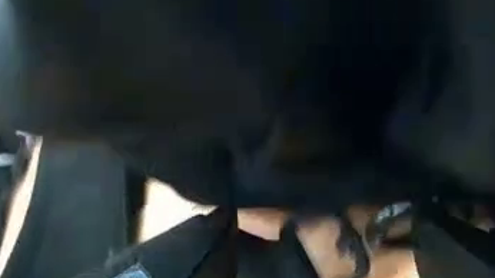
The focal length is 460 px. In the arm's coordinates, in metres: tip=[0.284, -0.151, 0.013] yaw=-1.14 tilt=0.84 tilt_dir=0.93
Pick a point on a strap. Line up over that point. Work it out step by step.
Strap: at (319, 250)
Spot straight below the gripper: (359, 239)
Gap right in the image: about -0.012 m
Gap up in the image: about -0.002 m
Image right, in the arm's axes = (cos(yaw), sin(yaw)) = (cos(-1.14), sin(-1.14)) = (0.418, -0.909)
Image up, in the arm's axes = (-sin(yaw), cos(yaw)) = (0.909, 0.418)
Move = gap right * image right + gap up * image up = -0.012 * (0.418, -0.909) + (-0.002) * (0.909, 0.418) = (-0.007, 0.010) m
New position = tip + move = (0.284, -0.151) + (-0.007, 0.010) = (0.277, -0.141) m
Distance to move = sqrt((-0.007)^2 + 0.010^2) = 0.012 m
Already lined up (within 0.02 m)? 0.012 < 0.02, so yes
